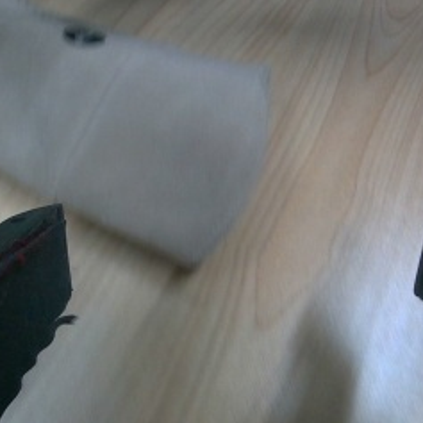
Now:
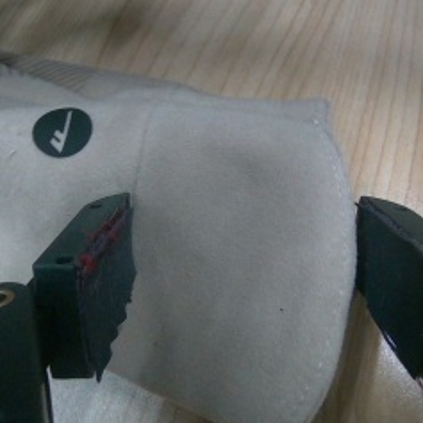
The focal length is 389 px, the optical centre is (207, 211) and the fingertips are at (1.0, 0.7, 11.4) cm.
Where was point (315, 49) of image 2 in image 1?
[277, 37]
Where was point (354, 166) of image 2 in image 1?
[276, 134]
